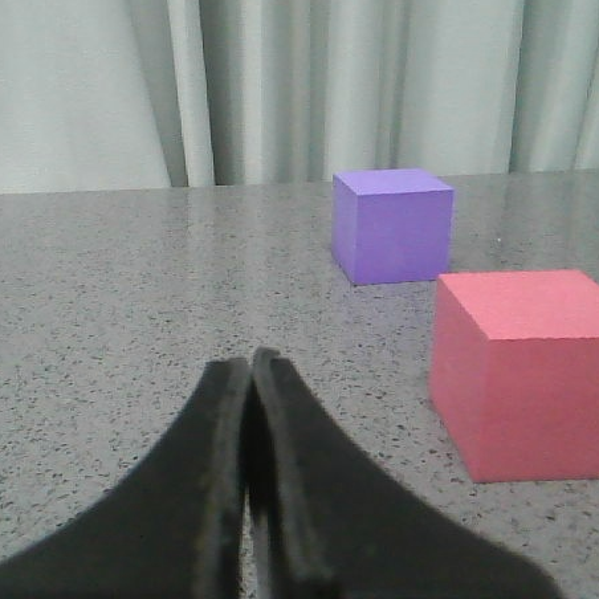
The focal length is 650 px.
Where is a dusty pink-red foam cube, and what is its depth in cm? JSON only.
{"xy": [545, 366], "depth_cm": 22.2}
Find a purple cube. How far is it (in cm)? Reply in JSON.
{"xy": [392, 215], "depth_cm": 39.7}
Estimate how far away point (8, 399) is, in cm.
29.9
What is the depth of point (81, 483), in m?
0.243
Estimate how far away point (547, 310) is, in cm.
23.8
